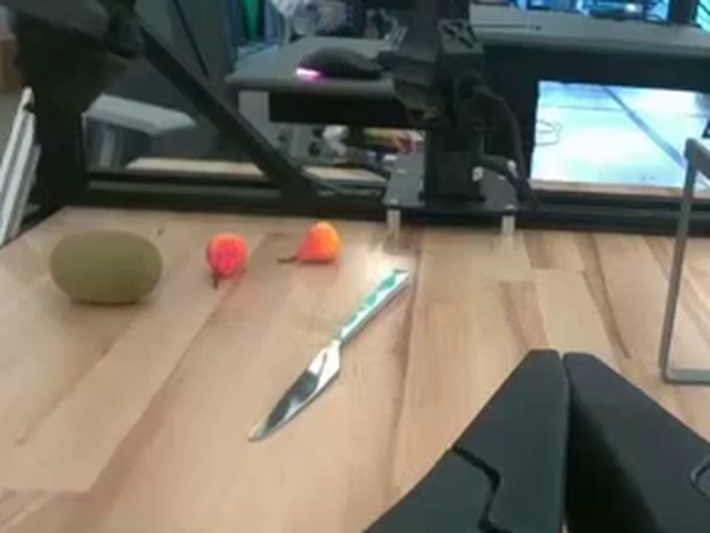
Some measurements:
From the viewpoint of this photo, the spot at pixel <202, 241> is 27.9 in away.
From the viewpoint of this photo, the spot at pixel <568, 438> is 3.2 in away.
From the viewpoint of this photo, the brown-green kiwi at <106, 266> is 22.6 in away.
From the viewpoint of this photo, the spot at pixel <23, 6> is 18.6 in away.
From the viewpoint of this photo, the spot at pixel <485, 210> is 29.2 in away.
From the viewpoint of this photo, the spot at pixel <512, 92> is 42.9 in away.
